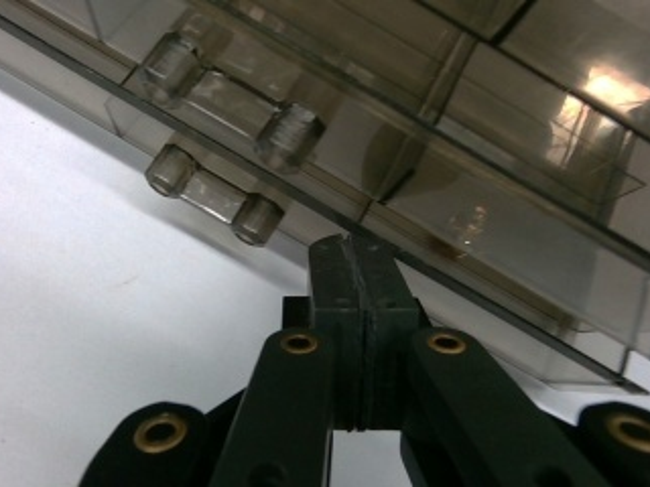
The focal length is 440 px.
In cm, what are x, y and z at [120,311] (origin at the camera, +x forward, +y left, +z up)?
(11.7, 5.6, -1.8)

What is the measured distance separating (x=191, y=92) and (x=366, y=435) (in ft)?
0.32

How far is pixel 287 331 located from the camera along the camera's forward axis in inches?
2.92

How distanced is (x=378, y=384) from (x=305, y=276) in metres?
0.06

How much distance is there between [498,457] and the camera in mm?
50

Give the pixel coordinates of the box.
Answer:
(504, 130)

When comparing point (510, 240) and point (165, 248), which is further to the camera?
point (165, 248)

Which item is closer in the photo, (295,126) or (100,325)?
(295,126)

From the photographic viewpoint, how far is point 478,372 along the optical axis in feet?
0.21

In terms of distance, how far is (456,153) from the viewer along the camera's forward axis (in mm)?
75

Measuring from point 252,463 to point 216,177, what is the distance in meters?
0.08

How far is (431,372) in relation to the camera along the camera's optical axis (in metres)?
0.07

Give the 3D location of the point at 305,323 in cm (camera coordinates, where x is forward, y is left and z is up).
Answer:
(8.6, 0.4, -1.6)

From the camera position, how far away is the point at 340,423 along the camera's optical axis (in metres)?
0.08

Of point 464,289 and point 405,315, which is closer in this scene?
point 405,315

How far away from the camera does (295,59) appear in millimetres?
73

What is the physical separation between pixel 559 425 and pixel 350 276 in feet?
0.14

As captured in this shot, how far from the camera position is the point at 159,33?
81 millimetres
